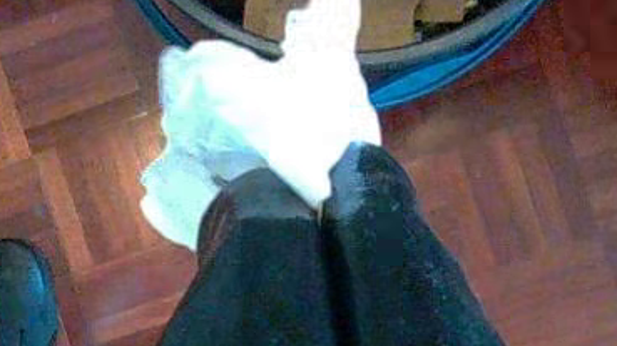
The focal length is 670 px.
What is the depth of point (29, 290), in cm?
63.7
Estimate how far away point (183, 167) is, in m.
0.097
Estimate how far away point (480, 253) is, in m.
0.633
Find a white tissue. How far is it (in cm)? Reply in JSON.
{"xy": [241, 112], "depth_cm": 8.2}
